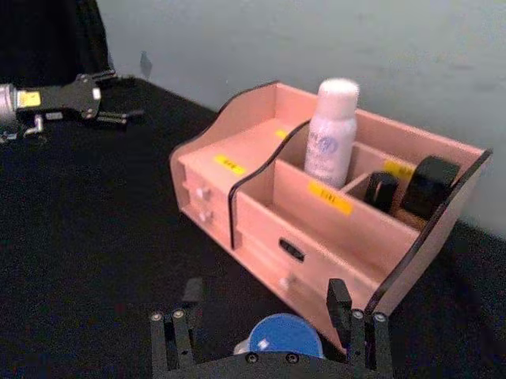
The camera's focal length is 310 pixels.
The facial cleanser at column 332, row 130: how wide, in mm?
43 millimeters
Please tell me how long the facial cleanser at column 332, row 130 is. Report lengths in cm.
10 centimeters
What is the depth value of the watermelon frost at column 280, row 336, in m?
0.23 meters
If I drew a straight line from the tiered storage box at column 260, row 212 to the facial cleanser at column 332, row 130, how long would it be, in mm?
101 millimeters
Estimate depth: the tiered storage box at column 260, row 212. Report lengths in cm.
30 centimeters
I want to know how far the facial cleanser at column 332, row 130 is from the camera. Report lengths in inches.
11 inches
